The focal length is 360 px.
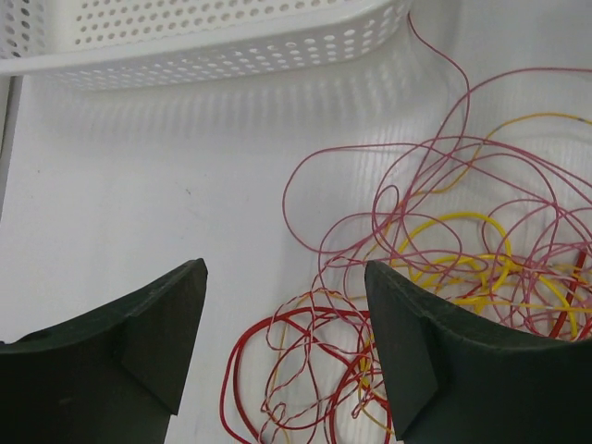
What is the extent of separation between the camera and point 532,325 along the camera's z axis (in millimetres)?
214

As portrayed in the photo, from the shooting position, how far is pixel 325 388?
24.6cm

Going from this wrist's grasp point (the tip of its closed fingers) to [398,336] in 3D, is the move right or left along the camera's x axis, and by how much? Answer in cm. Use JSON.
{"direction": "right", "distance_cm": 3.5}

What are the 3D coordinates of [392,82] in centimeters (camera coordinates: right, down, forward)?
(6.5, -10.0, 25.0)

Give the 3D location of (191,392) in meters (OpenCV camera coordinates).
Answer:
(-0.080, 0.125, 0.271)

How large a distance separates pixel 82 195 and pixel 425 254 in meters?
0.28

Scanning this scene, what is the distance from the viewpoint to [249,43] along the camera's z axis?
18.9 centimetres

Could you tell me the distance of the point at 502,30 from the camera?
234mm

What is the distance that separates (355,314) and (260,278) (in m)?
0.07

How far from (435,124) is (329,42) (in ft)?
0.29

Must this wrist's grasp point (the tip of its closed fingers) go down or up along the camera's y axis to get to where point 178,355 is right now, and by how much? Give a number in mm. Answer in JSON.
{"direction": "down", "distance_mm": 26}

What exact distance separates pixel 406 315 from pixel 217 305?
0.20 metres

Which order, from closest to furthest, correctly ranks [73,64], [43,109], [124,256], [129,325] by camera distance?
1. [129,325]
2. [73,64]
3. [124,256]
4. [43,109]

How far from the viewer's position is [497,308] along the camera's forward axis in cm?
21.9

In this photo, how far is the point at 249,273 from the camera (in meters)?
0.27

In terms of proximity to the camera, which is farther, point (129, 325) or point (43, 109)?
point (43, 109)

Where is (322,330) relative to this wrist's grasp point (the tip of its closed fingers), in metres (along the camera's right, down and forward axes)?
(0.022, 0.055, 0.100)

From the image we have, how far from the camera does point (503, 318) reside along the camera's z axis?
8.61 inches

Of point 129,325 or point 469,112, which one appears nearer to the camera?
point 129,325

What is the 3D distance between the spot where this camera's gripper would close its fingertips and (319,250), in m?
0.11

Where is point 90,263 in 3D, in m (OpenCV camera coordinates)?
(-0.176, 0.030, 0.303)

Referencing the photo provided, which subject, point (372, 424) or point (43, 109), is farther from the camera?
point (43, 109)

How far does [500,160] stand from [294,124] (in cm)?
14.1

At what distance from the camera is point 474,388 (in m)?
0.06

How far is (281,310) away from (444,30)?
223 millimetres

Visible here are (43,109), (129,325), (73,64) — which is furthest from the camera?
(43,109)

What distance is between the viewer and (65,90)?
322mm
